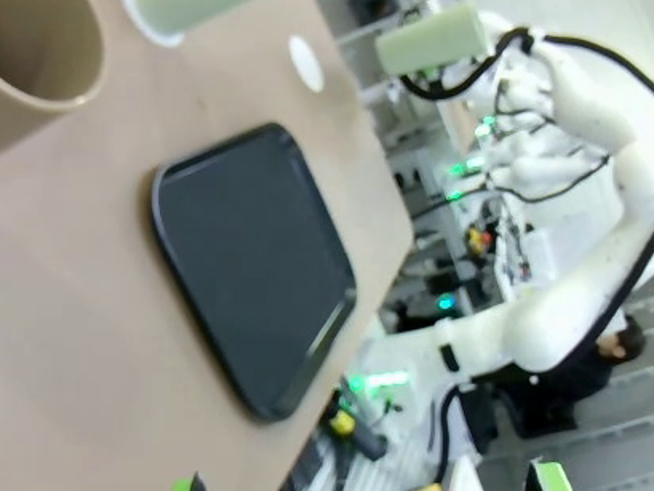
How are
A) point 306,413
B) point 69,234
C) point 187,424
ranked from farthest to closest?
point 306,413 → point 187,424 → point 69,234

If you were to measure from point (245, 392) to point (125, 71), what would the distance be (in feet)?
1.023

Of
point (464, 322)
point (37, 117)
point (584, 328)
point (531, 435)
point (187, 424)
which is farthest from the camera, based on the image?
point (531, 435)

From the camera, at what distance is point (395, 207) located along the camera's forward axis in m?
1.122

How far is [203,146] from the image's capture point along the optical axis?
1.797 ft

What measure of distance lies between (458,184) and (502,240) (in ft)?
1.405

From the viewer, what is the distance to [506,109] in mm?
2466

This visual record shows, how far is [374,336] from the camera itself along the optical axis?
1116 mm

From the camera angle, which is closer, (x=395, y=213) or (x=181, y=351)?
(x=181, y=351)

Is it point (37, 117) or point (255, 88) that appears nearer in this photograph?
point (37, 117)

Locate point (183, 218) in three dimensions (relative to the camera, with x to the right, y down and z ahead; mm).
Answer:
(-129, -25, 515)

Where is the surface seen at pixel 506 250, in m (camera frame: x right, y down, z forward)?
(0.864, 0.016, 2.745)

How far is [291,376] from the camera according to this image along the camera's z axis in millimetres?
595

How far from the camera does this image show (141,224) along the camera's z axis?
46.5cm

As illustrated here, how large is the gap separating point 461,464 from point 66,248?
3.647 ft

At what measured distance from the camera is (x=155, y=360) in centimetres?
42.9

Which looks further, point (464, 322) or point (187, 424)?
point (464, 322)

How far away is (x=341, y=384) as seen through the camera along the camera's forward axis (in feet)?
3.289

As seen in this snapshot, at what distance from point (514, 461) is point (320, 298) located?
323.3 centimetres

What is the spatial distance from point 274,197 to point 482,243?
2.007 metres

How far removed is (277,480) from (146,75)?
40.3 centimetres

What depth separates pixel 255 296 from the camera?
0.582 m

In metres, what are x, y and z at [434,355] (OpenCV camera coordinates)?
(0.195, 0.198, 1.039)
